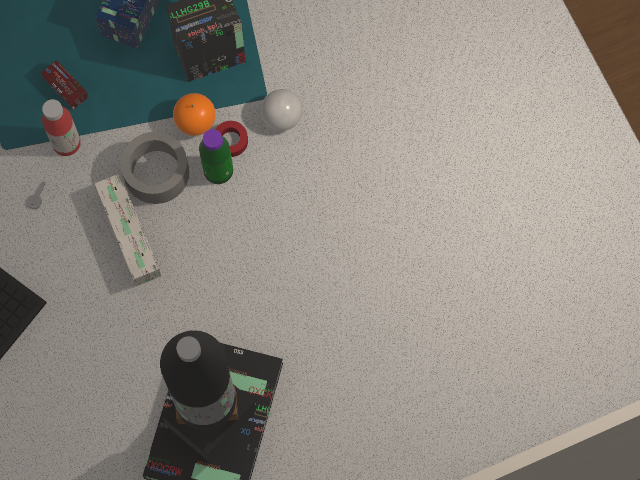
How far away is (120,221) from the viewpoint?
8.534 ft

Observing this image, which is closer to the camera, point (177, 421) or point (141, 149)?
point (177, 421)

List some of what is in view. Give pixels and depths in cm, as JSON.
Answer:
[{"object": "box", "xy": [127, 229], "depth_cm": 259.7}]

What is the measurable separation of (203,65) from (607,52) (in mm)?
1300

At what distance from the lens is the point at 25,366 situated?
257.0 centimetres

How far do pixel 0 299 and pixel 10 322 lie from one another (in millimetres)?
41

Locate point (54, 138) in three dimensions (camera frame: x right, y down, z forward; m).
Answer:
(-0.416, -0.159, 2.605)

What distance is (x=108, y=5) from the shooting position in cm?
267.7

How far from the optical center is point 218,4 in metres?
2.588

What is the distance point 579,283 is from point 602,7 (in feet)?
4.167

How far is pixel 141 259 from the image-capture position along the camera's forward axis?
101.64 inches

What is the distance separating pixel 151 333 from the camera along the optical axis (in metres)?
2.585

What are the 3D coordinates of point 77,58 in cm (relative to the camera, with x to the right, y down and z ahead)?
(-39.8, -29.8, 273.0)

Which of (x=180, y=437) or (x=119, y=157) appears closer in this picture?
(x=180, y=437)

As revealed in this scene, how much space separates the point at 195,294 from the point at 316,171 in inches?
10.99

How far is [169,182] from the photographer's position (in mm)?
2611

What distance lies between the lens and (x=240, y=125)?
267.1 centimetres
